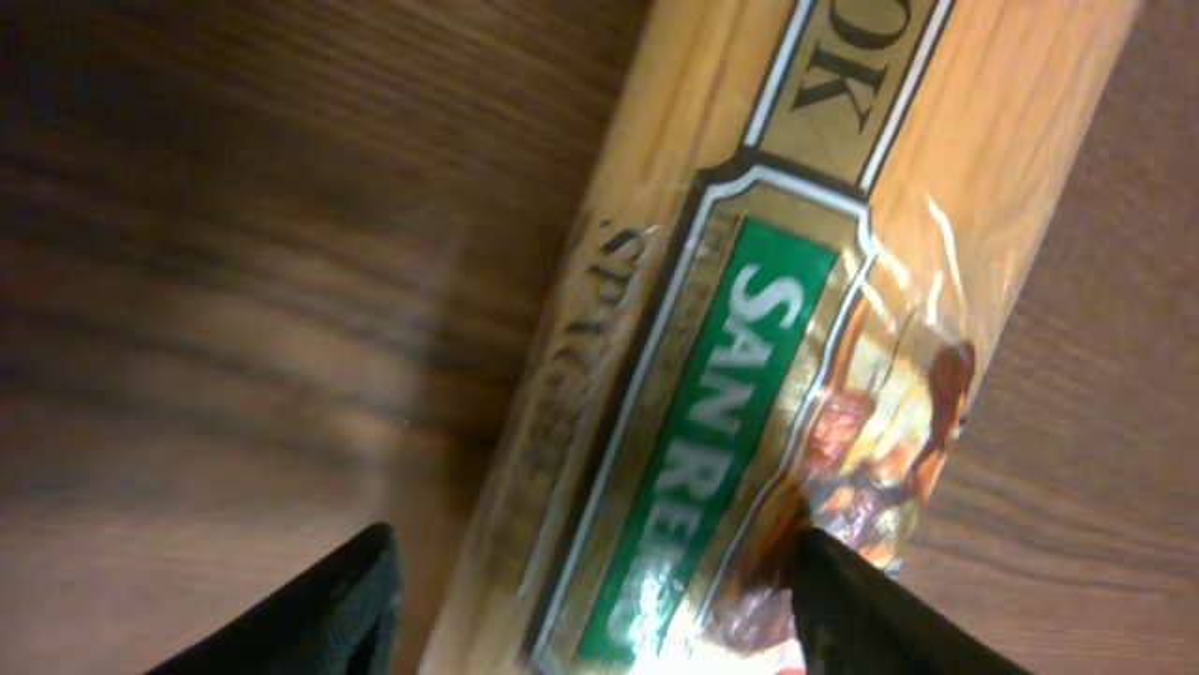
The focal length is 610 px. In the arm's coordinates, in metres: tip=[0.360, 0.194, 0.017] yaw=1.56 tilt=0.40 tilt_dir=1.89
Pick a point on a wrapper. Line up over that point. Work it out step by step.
Wrapper: at (847, 132)
Where the gripper would land: (592, 558)
Error right in the picture ≈ 0.031 m
Error up in the picture ≈ 0.063 m
Picture right, in the arm's axes = (cos(yaw), sin(yaw)) = (cos(1.56), sin(1.56)) = (0.011, 1.000)
Picture up, in the arm's axes = (-sin(yaw), cos(yaw)) = (-1.000, 0.011)
Move = error right × picture right + error up × picture up = 0.031 × (0.011, 1.000) + 0.063 × (-1.000, 0.011) = (-0.063, 0.032) m
New position = tip + move = (0.360, 0.194) + (-0.063, 0.032) = (0.297, 0.226) m
Distance to move = √((-0.063)² + 0.032²) = 0.071 m
Lined up before moving (within 0.02 m)? 0.071 ≥ 0.02, so no
